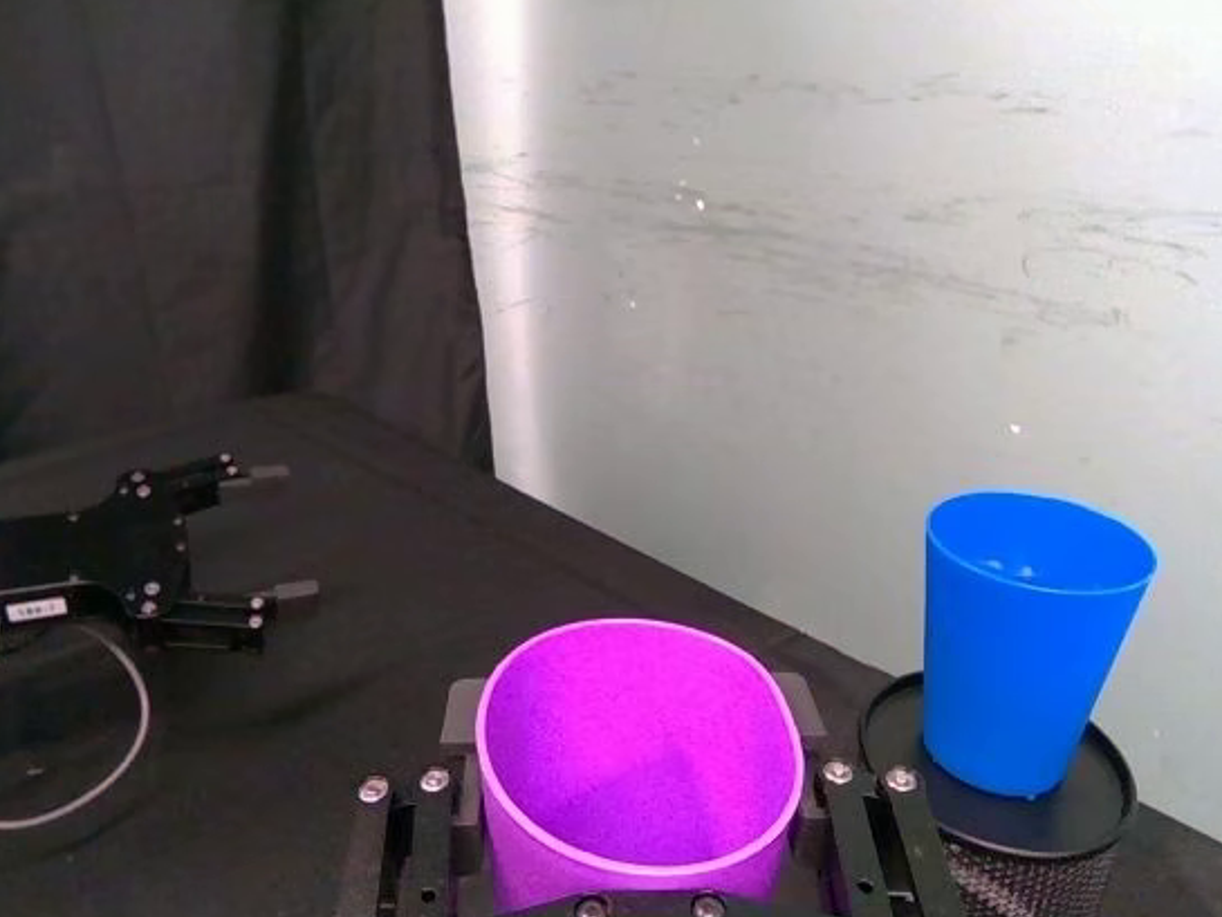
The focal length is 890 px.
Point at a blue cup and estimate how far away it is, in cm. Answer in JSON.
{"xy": [1054, 599], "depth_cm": 23.8}
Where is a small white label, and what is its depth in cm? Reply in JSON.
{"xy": [54, 606], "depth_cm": 36.3}
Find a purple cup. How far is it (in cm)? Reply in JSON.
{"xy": [642, 758], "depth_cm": 16.5}
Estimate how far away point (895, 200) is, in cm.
70.2
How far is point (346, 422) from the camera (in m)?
0.826
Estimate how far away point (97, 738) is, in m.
0.439
